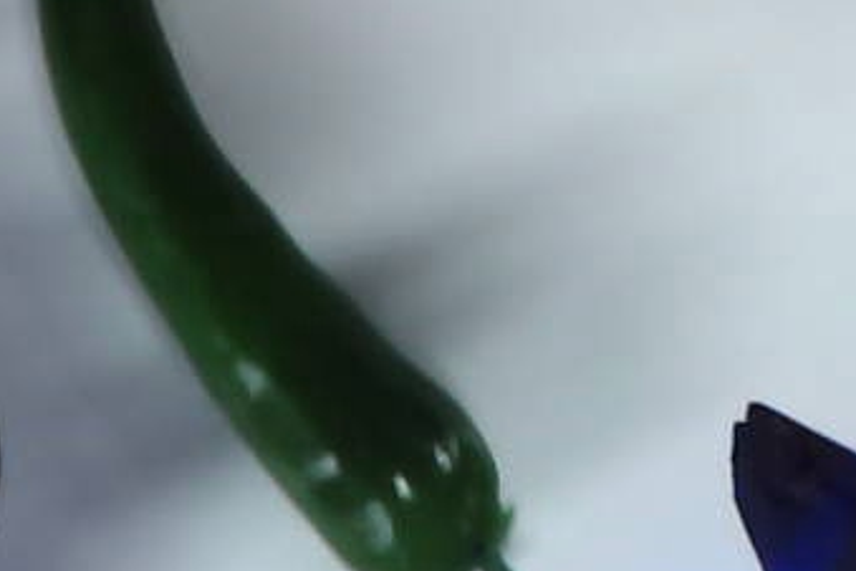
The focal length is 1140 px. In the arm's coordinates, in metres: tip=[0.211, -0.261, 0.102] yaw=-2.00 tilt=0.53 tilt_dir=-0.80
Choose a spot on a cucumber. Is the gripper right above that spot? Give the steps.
Cucumber: at (220, 218)
Going straight down, the gripper lands at: (310, 430)
Error right in the image ≈ -0.013 m
Error up in the image ≈ 0.033 m
Image right, in the arm's axes = (cos(yaw), sin(yaw)) = (cos(-2.00), sin(-2.00)) = (-0.416, -0.909)
Image up, in the arm's axes = (-sin(yaw), cos(yaw)) = (0.909, -0.416)
Move = error right * image right + error up * image up = -0.013 * (-0.416, -0.909) + 0.033 * (0.909, -0.416) = (0.035, -0.002) m
Target = tip + move = (0.211, -0.261) + (0.035, -0.002) = (0.246, -0.263) m
Distance to move = sqrt(0.035^2 + (-0.002)^2) = 0.035 m
Lined up (within 0.02 m)? 0.035 >= 0.02, so no
